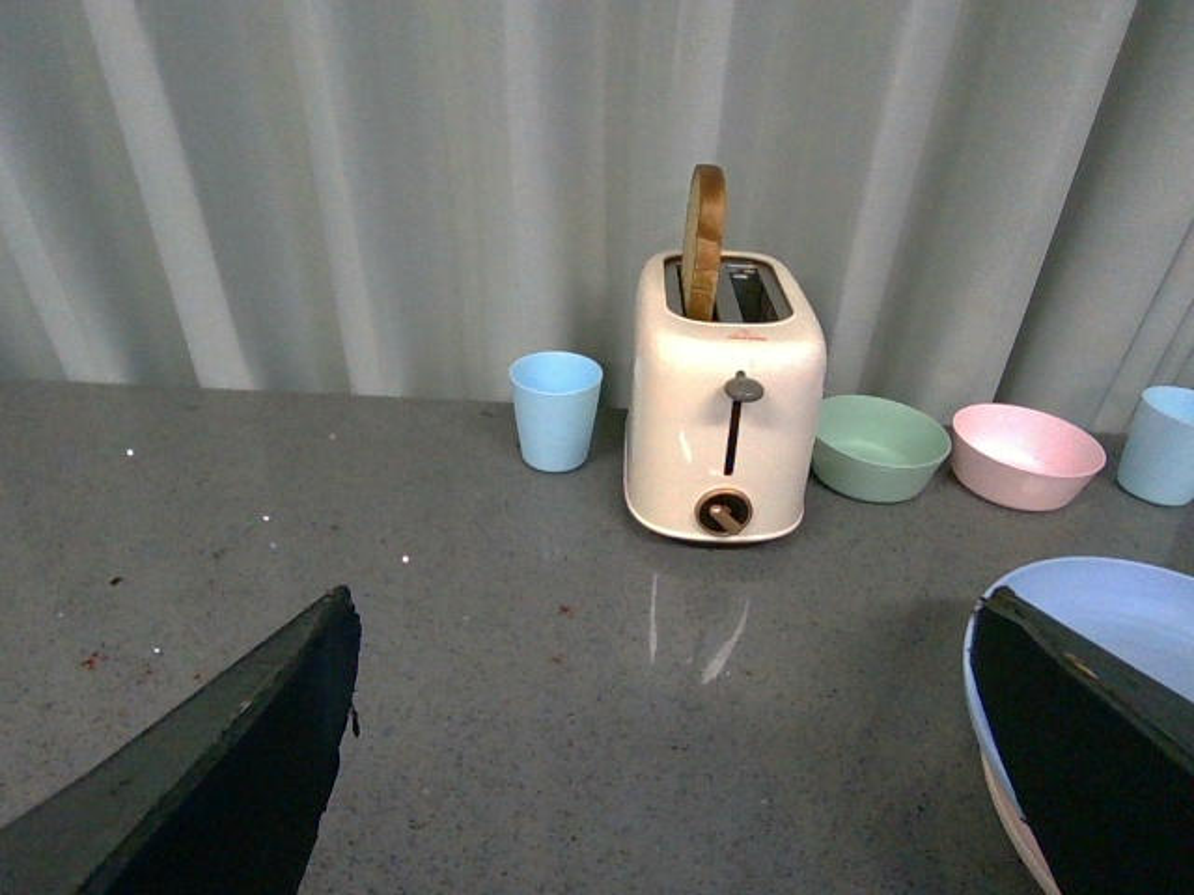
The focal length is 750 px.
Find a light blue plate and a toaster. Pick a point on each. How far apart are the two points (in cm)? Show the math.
Light blue plate: at (1129, 606), depth: about 40.9 cm
Toaster: at (728, 386), depth: about 46.6 cm
Gap across the image: about 24.8 cm
Depth gap = 46.6 - 40.9 = 5.7 cm
Distance = sqrt(gap across the image^2 + depth gap^2) = sqrt(24.8^2 + 5.7^2) = 25.4 cm
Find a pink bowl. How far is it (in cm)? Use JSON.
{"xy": [1047, 457], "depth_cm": 67.3}
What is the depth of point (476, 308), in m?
0.718
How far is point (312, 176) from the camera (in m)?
0.643
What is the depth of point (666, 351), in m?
0.488
